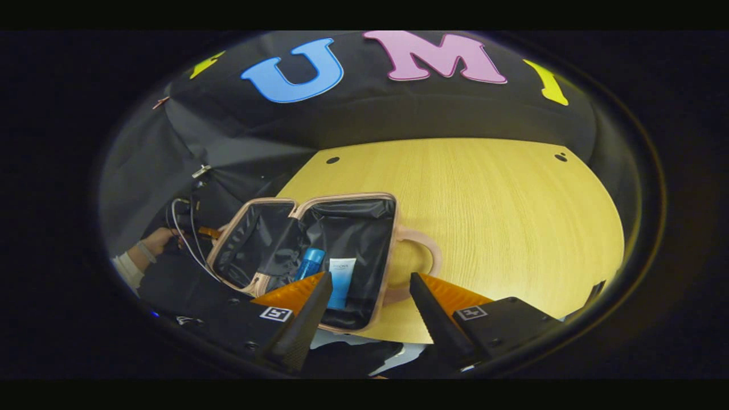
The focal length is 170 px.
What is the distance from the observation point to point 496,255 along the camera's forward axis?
238 mm

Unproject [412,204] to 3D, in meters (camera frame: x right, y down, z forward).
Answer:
(0.109, -0.038, 0.383)

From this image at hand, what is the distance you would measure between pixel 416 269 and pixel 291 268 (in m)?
0.24

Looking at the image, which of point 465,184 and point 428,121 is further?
point 428,121

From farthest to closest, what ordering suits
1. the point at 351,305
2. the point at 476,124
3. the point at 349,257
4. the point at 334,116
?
the point at 334,116
the point at 476,124
the point at 349,257
the point at 351,305

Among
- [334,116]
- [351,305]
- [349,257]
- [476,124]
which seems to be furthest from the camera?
[334,116]

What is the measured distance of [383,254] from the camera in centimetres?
30.9

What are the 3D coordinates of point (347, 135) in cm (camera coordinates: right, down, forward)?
(-7.0, -38.2, 62.0)

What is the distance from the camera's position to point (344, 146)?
0.70 meters

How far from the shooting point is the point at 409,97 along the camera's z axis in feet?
1.30

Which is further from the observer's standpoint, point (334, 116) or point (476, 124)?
point (334, 116)

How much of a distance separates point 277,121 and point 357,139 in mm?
346

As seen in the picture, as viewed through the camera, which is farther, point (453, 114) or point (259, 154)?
point (259, 154)

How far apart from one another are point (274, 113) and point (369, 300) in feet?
2.39

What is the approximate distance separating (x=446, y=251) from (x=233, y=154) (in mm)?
799

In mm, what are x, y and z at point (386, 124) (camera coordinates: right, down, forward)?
(80, -397, 542)

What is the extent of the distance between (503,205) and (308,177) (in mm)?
650

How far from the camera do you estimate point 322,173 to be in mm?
607

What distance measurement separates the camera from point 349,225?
377mm

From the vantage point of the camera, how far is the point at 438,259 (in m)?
0.26

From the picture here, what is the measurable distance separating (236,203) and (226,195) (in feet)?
0.27

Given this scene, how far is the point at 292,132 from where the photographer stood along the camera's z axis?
0.57 m

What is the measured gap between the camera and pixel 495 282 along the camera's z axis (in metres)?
0.21
